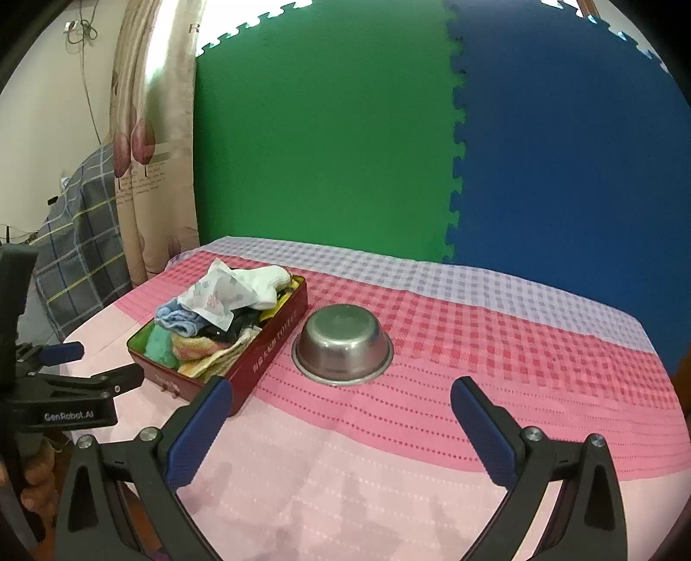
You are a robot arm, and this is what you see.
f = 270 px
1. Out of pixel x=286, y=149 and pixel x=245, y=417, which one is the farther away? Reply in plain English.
Pixel x=286, y=149 is the more distant one.
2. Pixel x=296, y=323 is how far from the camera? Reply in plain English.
I'd estimate 0.373 meters.
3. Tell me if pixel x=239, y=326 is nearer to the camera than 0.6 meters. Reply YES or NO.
YES
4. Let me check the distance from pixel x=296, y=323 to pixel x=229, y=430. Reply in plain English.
That's roughly 0.182 meters.
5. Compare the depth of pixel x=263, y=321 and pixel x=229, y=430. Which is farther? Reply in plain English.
The more distant is pixel x=263, y=321.
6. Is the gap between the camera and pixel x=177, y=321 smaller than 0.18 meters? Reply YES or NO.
NO
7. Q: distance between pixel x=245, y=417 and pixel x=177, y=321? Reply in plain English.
Around 0.127 meters, point to point.
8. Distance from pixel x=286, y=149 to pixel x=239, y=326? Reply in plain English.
Somewhere around 0.494 meters.
